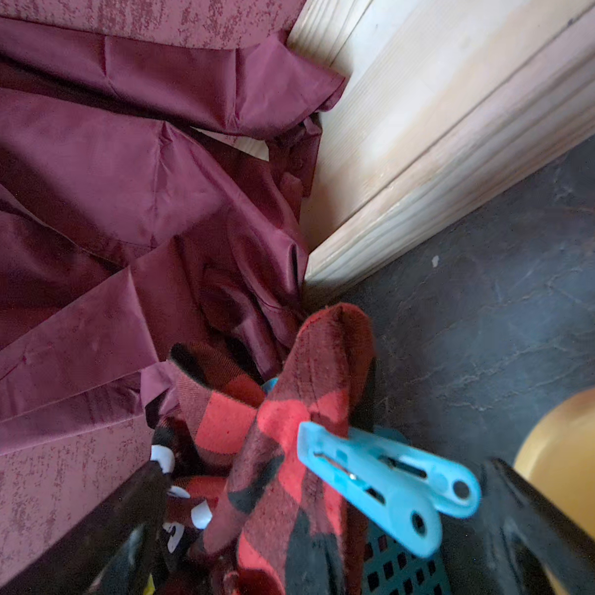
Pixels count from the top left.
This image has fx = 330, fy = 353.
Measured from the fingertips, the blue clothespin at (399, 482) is 2.2 cm away.
